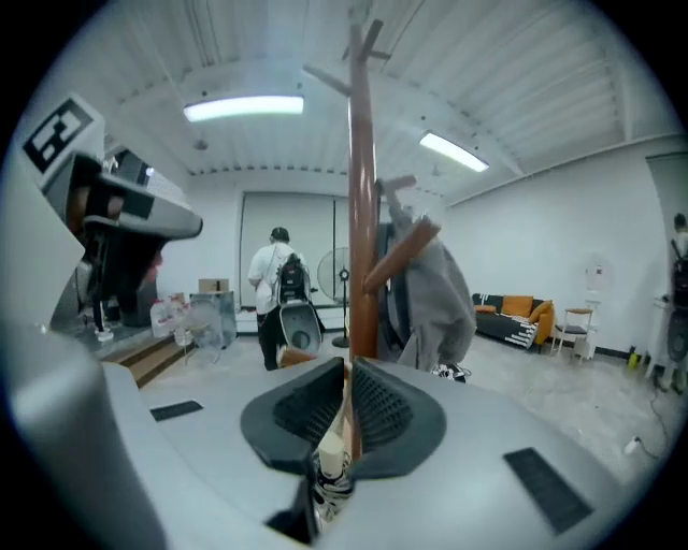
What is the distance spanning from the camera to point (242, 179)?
3.101 meters

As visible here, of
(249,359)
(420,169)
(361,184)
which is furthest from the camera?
(420,169)

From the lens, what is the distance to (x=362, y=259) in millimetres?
198

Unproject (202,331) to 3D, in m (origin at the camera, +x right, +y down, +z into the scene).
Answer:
(-2.628, 1.014, 2.348)

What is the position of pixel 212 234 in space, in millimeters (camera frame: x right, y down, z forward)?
(-3012, -939, 3030)

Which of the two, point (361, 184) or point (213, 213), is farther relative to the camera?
point (213, 213)

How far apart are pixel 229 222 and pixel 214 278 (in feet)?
4.272

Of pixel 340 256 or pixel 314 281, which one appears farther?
pixel 314 281

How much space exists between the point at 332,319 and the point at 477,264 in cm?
409.6

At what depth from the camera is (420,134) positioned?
2116mm

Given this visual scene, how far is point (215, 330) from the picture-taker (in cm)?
243.8

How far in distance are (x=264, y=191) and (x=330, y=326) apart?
367.3 centimetres

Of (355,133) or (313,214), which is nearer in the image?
(355,133)

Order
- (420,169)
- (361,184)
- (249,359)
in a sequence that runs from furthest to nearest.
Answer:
(420,169) → (249,359) → (361,184)

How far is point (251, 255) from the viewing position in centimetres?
349.7

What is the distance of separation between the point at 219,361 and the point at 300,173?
4.132 meters

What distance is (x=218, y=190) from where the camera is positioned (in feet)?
9.770

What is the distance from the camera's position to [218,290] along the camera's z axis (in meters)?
2.905

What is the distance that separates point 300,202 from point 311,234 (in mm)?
850

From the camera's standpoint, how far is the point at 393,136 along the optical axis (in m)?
2.268

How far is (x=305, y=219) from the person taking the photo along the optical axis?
3.797 m

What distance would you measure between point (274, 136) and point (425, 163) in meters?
3.050

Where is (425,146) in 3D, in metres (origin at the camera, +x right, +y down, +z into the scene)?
(1.474, -2.416, 2.392)
